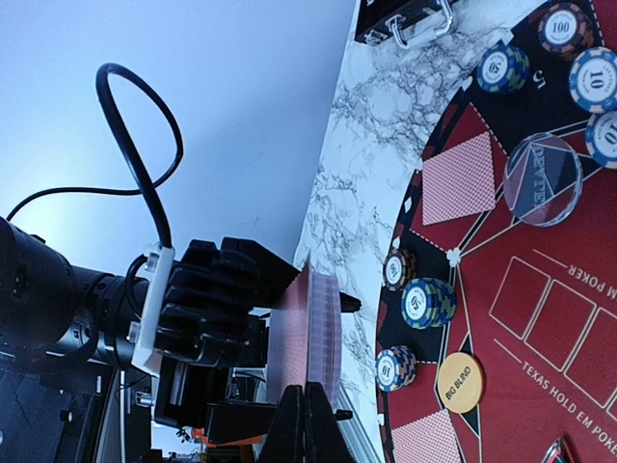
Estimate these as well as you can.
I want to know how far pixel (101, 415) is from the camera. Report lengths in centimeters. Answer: 396.2
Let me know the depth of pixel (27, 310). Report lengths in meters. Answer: 0.107
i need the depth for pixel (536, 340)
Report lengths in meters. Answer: 0.164
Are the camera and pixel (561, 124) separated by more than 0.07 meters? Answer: Yes
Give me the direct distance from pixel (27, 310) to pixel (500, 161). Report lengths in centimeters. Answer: 30.0
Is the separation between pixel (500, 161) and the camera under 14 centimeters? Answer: No
